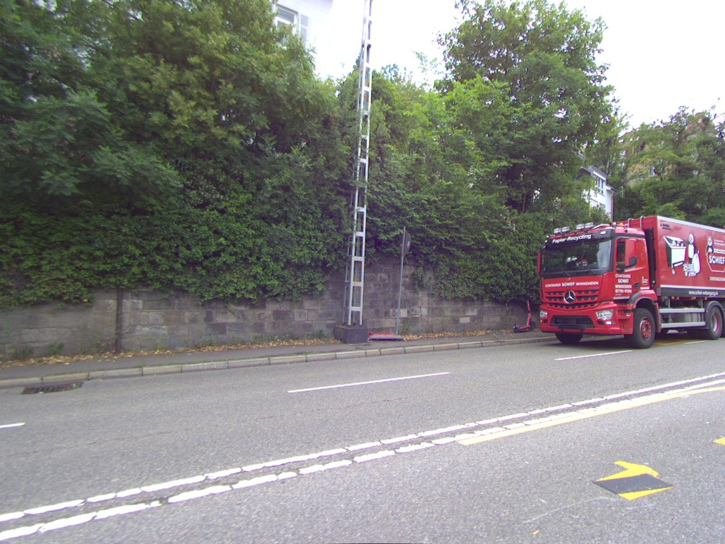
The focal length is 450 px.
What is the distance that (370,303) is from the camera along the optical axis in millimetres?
12733

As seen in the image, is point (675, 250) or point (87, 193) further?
point (675, 250)

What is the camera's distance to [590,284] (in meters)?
12.0

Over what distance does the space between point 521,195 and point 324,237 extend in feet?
27.6

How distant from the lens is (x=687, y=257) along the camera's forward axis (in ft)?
43.2

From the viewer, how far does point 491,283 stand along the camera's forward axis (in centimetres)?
1486

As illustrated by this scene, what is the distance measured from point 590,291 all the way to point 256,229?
897 cm

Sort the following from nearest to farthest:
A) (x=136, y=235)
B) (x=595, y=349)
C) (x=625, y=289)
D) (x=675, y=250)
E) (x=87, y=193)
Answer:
(x=87, y=193)
(x=136, y=235)
(x=595, y=349)
(x=625, y=289)
(x=675, y=250)

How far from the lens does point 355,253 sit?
40.1 feet

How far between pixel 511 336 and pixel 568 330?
6.21ft

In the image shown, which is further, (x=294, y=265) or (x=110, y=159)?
(x=294, y=265)

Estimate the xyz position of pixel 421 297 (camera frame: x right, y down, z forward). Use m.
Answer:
(1.83, 0.76, 13.69)

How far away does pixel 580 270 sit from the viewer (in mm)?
12282

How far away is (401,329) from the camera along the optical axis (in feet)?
42.8

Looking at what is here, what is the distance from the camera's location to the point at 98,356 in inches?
362

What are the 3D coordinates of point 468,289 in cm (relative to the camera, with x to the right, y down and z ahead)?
(346, 56, 1447)

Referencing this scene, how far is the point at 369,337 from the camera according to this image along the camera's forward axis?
12018 mm

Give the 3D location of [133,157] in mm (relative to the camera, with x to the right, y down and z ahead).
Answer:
(-4387, -2105, 8766)

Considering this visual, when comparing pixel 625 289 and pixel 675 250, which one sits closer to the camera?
pixel 625 289

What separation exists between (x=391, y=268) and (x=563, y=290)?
5.04 meters

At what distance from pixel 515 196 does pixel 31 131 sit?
1364 centimetres

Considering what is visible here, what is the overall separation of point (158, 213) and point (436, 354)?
6.80 metres

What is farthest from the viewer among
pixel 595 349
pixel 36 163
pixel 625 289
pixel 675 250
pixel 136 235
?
pixel 675 250
